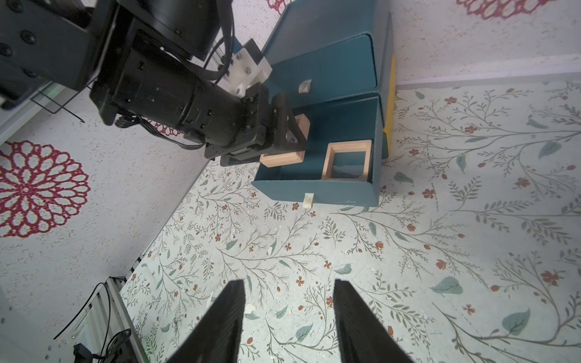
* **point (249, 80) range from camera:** 10 inches
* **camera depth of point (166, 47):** 6 inches
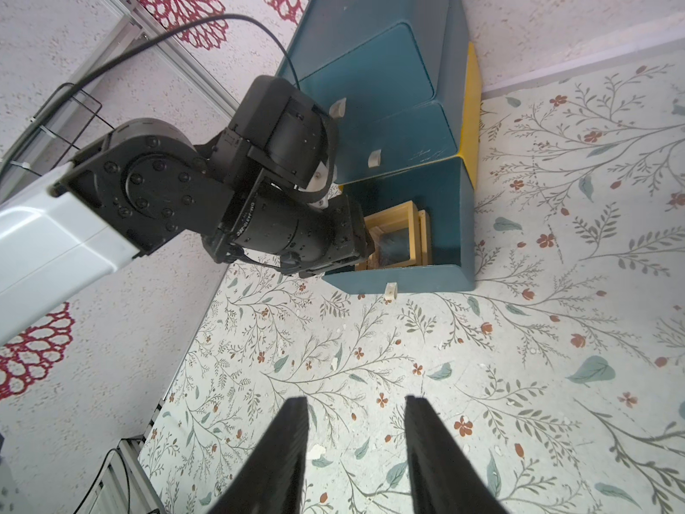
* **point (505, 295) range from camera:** 12 inches
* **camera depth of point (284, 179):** 9 inches
